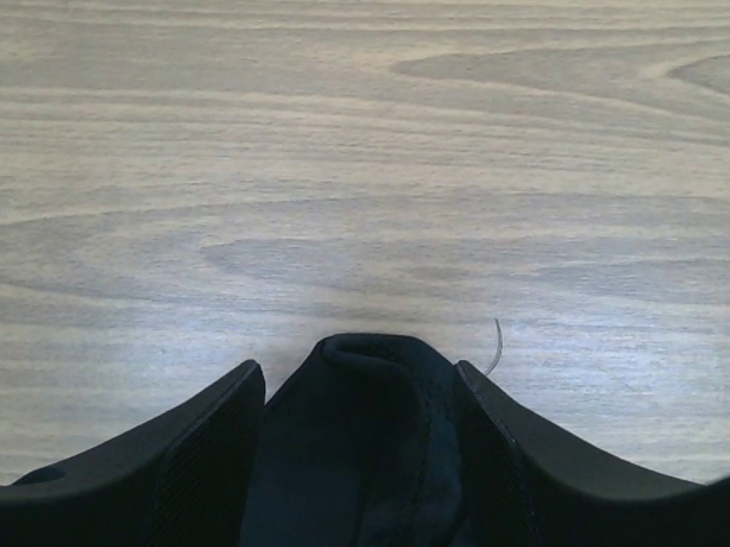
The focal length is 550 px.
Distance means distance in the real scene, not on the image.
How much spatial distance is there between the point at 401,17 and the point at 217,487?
166mm

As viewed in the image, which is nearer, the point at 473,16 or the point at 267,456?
the point at 267,456

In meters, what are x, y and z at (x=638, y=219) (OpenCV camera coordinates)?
(0.095, -0.019, 0.189)

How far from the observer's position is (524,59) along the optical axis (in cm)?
19.5

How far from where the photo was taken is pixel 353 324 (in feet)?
0.61

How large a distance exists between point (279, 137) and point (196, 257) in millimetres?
50

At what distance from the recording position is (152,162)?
0.19m

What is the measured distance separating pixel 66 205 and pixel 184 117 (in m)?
0.05

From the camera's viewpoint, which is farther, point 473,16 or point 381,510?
point 473,16

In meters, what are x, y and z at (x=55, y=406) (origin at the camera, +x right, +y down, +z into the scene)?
(-0.104, 0.045, 0.181)

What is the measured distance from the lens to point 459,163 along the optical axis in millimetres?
191

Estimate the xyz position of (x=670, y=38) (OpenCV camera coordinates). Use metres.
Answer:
(0.109, -0.084, 0.196)

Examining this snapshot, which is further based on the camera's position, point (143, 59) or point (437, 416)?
point (143, 59)

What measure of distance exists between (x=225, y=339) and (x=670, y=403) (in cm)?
15.4

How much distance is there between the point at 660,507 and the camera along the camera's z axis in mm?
40

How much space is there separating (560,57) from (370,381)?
131mm

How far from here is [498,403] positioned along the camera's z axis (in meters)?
0.11

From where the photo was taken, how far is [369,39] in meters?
0.20

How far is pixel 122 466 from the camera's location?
7.7 cm

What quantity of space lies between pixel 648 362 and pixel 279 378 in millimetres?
126

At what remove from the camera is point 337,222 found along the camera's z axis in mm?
188
